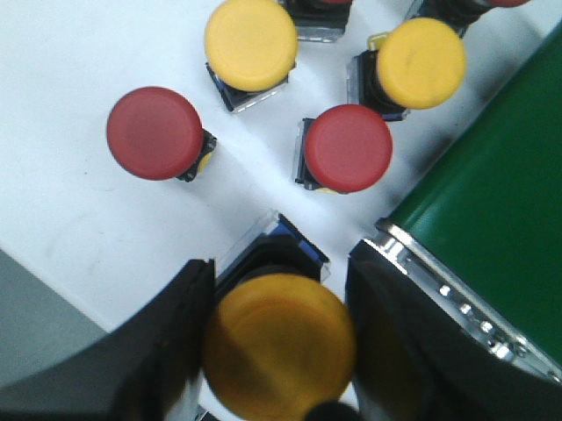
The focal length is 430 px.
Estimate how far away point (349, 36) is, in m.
0.258
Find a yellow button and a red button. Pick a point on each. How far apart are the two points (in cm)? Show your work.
Yellow button: at (250, 34), depth ≈ 17.8 cm
Red button: at (154, 129), depth ≈ 17.8 cm
Difference across the image ≈ 5.6 cm
Depth difference = 17.8 - 17.8 = 0.0 cm
Distance = √(difference across the image² + depth difference²) = √(5.6² + 0.0²) = 5.6 cm
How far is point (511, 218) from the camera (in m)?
0.200
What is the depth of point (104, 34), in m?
0.245
